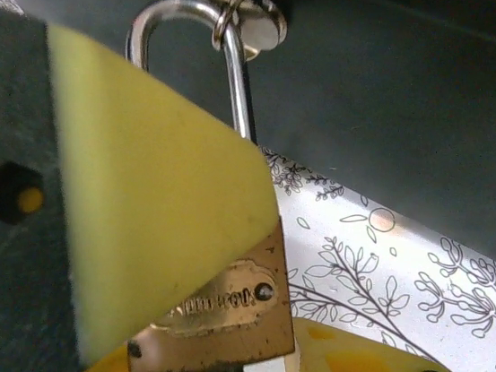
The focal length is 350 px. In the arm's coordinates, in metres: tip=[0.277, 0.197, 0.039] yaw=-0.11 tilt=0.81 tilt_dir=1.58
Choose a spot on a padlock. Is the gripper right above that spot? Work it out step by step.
Padlock: at (225, 303)
Going straight down, the gripper lands at: (245, 336)
Offset right in the image ~ 0.001 m
Offset up in the image ~ 0.005 m
Image right, in the arm's axes = (cos(yaw), sin(yaw)) = (cos(-0.11), sin(-0.11)) = (0.994, -0.110)
Image up, in the arm's axes = (-sin(yaw), cos(yaw)) = (0.110, 0.994)
Move = offset right * image right + offset up * image up = 0.001 * (0.994, -0.110) + 0.005 * (0.110, 0.994) = (0.002, 0.005) m
Target = tip + move = (0.277, 0.197) + (0.002, 0.005) = (0.279, 0.202) m
Distance to move = sqrt(0.002**2 + 0.005**2) = 0.005 m
Lined up (within 0.02 m)? 0.005 < 0.02, so yes
